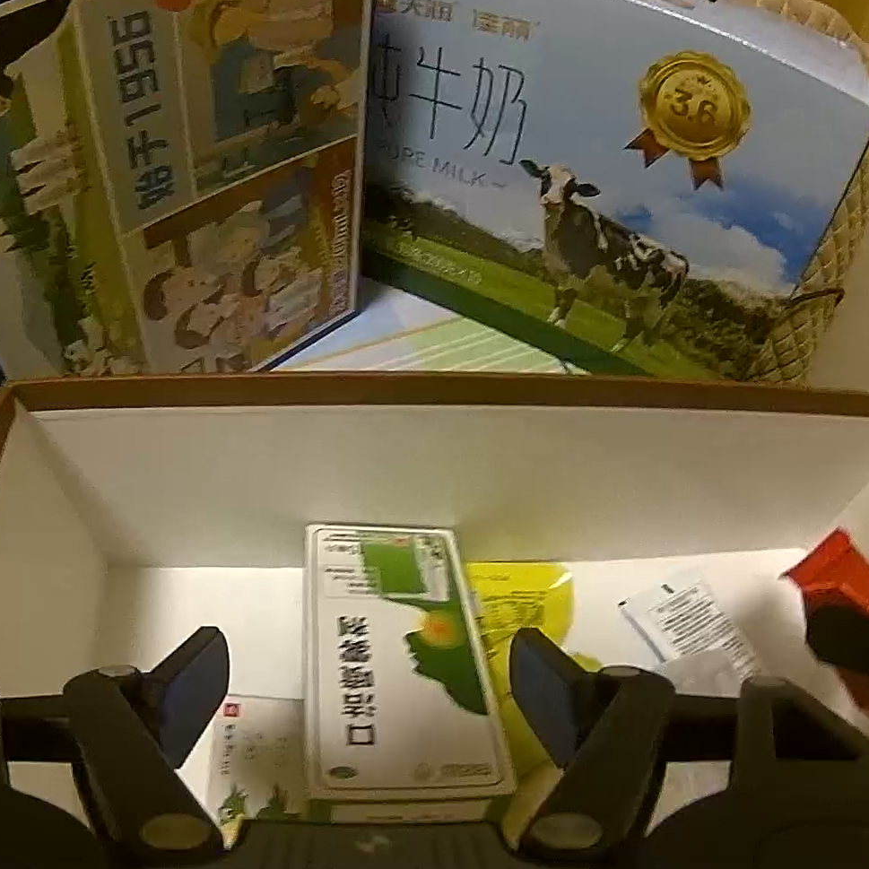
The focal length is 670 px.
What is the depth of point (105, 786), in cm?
6.7
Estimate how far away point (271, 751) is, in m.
0.21
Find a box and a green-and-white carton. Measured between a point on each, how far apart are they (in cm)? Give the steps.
Box: at (610, 161), depth ≈ 25.7 cm
Green-and-white carton: at (405, 740), depth ≈ 17.1 cm
Offset in the image plane ≈ 23.0 cm
Depth offset = 25.7 − 17.1 = 8.6 cm
Total distance = √(offset in the image plane² + depth offset²) = √(23.0² + 8.6²) = 24.6 cm
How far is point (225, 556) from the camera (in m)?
0.27
